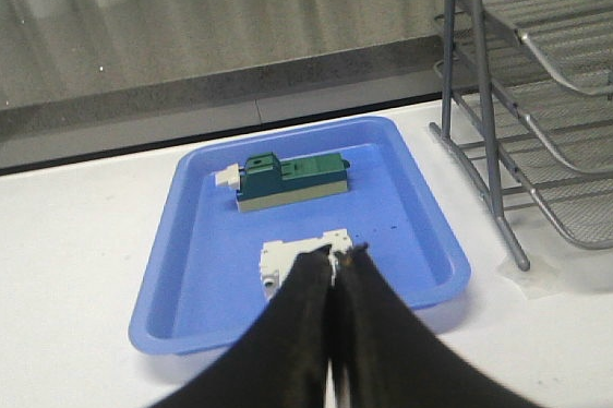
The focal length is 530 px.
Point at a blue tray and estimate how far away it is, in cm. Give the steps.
Position in the image: (202, 295)
Edge pixels: (150, 258), (436, 202)
Size in the image = sqrt((436 - 150)**2 + (258 - 202)**2) = 291 px
Actual size ~ 26.0 cm
Distance = focal length * actual size / size in the image = 530 * 26.0 / 291 = 47.4 cm
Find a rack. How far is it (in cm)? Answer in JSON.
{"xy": [565, 22], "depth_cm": 47.2}
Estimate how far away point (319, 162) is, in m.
0.575
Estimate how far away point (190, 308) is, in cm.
45.1
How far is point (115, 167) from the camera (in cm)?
70.8
